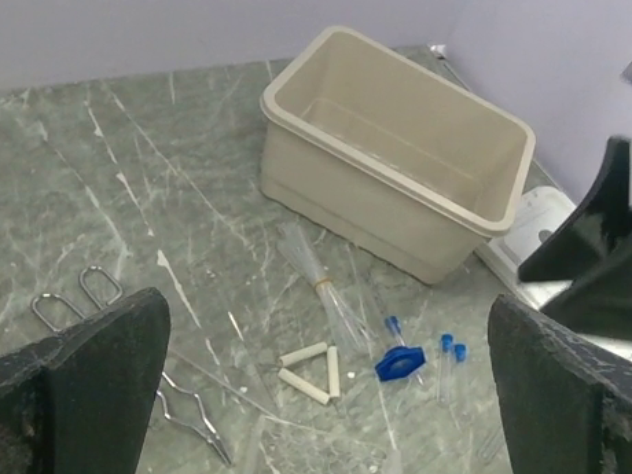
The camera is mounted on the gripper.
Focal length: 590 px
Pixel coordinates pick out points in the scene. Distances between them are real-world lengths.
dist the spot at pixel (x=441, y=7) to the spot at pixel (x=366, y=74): 34.1 centimetres
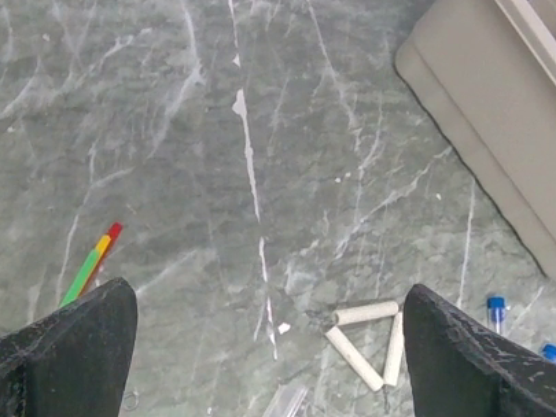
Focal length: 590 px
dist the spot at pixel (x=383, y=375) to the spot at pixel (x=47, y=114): 28.7 centimetres
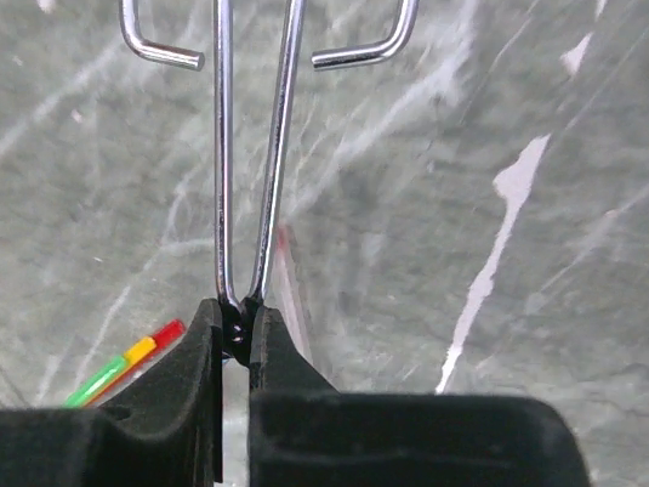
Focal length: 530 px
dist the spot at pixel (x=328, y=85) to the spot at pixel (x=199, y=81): 4.5 centimetres
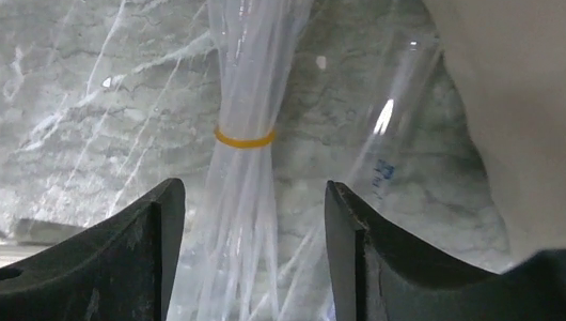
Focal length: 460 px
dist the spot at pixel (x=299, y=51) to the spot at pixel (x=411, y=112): 5.2 centimetres
